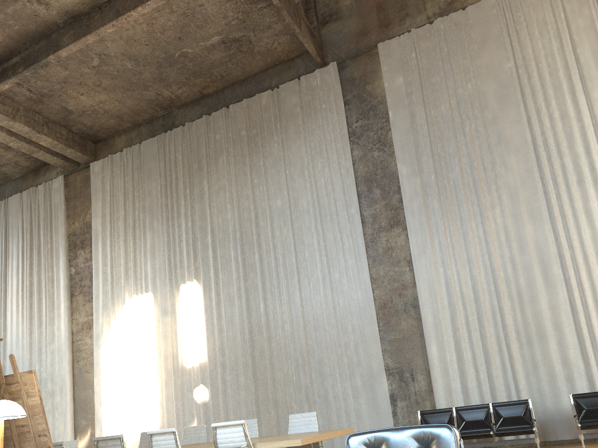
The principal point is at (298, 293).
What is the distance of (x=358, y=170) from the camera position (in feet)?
36.7

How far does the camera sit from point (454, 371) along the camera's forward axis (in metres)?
9.51

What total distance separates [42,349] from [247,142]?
8201 mm

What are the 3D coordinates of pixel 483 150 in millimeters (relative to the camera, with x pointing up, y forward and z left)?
(2749, 9887, -3550)

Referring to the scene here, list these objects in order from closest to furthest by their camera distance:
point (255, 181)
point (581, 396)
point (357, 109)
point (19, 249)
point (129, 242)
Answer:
point (581, 396)
point (357, 109)
point (255, 181)
point (129, 242)
point (19, 249)

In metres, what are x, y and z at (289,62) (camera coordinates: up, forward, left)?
(5.61, 12.45, 0.23)

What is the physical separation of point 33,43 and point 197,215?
196 inches

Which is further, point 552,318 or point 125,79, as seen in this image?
point 125,79

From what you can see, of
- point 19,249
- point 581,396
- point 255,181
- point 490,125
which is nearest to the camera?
point 581,396

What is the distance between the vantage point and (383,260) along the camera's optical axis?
34.8ft

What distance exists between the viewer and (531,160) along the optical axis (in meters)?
9.47

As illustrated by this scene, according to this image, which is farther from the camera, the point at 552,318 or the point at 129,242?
the point at 129,242

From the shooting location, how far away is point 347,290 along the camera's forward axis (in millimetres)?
10655

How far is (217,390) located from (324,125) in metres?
6.47

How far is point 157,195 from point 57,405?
623cm

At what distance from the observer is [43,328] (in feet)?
47.7

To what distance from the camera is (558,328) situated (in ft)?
29.0

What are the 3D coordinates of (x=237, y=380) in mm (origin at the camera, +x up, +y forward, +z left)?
(-1944, 11489, 1379)

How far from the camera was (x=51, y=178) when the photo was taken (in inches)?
617

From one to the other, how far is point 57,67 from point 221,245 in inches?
217

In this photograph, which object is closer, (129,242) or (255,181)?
(255,181)

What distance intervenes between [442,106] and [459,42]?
1.38 meters

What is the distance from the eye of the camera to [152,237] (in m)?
13.3
